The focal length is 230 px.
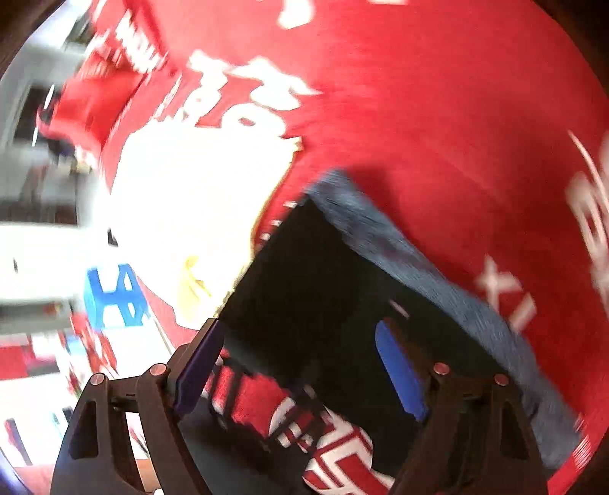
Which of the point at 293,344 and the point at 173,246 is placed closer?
the point at 293,344

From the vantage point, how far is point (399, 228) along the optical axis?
0.765ft

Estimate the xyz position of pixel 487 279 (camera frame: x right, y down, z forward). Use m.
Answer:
(0.211, 0.022, 0.201)

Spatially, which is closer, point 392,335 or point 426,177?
point 392,335

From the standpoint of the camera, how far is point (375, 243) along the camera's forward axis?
0.223m

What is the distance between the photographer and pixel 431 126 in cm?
21.2

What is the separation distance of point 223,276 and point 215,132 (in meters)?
0.228

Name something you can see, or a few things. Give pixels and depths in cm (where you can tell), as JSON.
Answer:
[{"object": "blue stool", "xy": [113, 297]}, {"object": "pants", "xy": [323, 273], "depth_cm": 21.5}]

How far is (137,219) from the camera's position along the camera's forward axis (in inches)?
15.68

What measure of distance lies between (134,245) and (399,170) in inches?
19.25

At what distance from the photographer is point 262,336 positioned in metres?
0.183

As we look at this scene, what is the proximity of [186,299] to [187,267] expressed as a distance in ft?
0.148

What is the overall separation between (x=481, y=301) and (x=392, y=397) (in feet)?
0.468

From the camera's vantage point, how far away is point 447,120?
201 millimetres

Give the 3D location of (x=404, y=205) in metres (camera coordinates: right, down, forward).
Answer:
(0.113, -0.059, 0.232)

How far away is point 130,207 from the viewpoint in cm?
42.1

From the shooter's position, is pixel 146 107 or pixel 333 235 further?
pixel 146 107

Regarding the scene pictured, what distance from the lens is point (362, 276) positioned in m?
0.229
